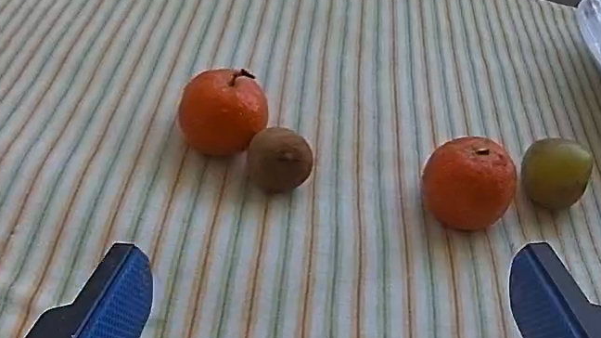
Input: Tell me the distance from the viewpoint to the brown kiwi-like fruit.
A. 211 millimeters B. 143 millimeters
Output: A
Input: Looking at the brown kiwi-like fruit, how wide is it?
A. 47 millimeters B. 25 millimeters
Output: B
